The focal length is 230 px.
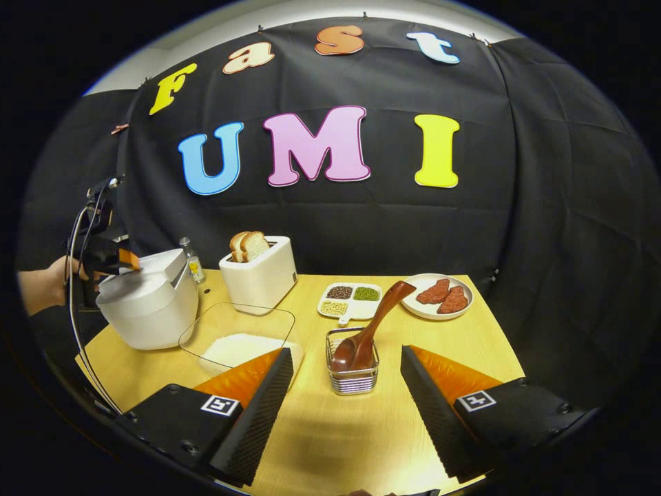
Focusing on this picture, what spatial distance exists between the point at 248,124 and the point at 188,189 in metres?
0.389

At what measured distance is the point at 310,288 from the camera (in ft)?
2.089

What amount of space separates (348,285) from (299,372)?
1.078ft

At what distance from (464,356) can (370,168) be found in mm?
645

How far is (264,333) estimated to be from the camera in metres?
0.433

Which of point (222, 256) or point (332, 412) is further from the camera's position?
point (222, 256)

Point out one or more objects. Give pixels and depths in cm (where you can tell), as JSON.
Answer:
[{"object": "wooden spoon", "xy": [374, 327], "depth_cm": 27.2}, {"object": "rice cooker", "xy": [147, 310]}, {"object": "wire chopstick holder", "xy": [353, 377]}]

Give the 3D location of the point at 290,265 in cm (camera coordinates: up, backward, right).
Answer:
(-5.8, -63.7, -11.6)

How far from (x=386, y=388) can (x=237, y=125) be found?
3.126 ft

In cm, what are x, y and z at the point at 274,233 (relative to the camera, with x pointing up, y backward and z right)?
(5.9, -78.3, -20.4)

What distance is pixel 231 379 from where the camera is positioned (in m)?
0.088

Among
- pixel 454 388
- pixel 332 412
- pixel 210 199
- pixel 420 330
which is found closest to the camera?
pixel 454 388

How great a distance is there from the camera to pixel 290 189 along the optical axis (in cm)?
71.7

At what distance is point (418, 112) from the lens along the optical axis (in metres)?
0.570

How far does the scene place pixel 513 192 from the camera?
61.3 centimetres

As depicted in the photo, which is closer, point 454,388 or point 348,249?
point 454,388

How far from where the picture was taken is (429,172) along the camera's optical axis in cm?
64.4

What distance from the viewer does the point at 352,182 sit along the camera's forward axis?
689 mm
